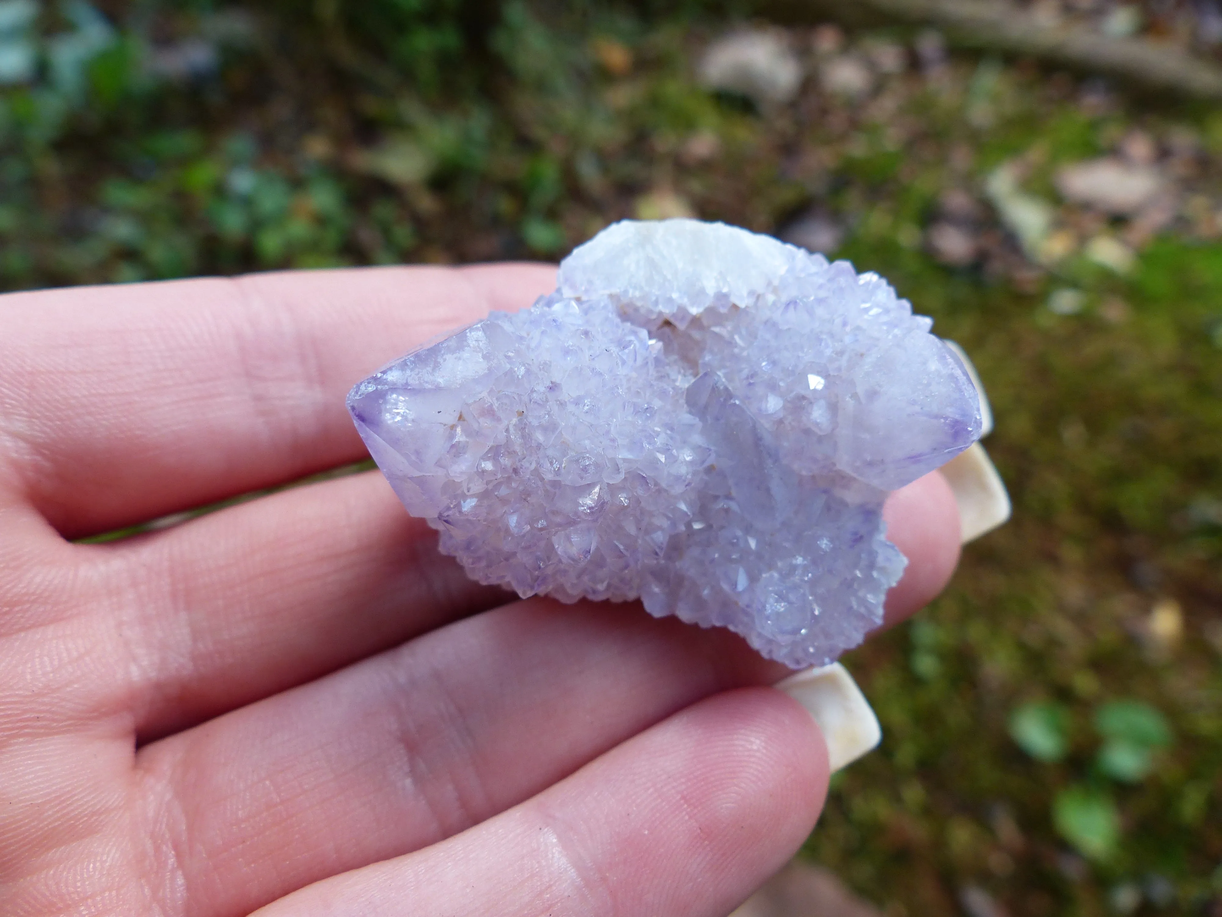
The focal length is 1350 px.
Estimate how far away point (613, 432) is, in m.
0.27
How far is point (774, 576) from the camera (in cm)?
28.6
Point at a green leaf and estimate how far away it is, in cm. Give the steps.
Pixel: (1088, 821)
Opposite edges: (1062, 790), (1114, 852)
Size in the image = sqrt((1114 - 1062)**2 + (852 - 790)**2) = 81 px
Real size ~ 2.1 cm
Depth = focal length * real size / size in the image = 1350 * 2.1 / 81 = 35.0 cm
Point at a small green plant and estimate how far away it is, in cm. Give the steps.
Pixel: (1109, 764)
Opposite edges: (1095, 709), (1098, 861)
Size in the image = sqrt((1098 - 1095)**2 + (861 - 709)**2) = 152 px
Real size ~ 4.1 cm
Depth = focal length * real size / size in the image = 1350 * 4.1 / 152 = 36.4 cm
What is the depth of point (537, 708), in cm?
29.4
